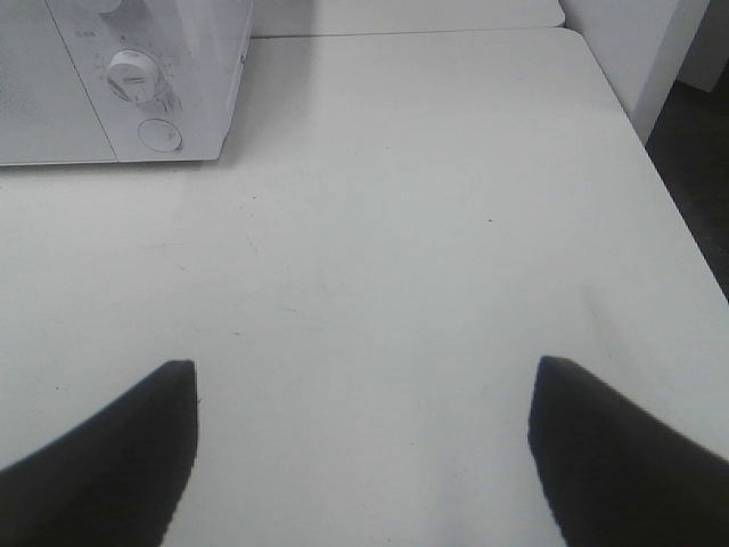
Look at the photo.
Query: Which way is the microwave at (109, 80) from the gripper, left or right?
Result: left
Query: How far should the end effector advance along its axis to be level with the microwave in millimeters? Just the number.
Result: 360
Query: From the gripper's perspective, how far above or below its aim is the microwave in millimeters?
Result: up by 38
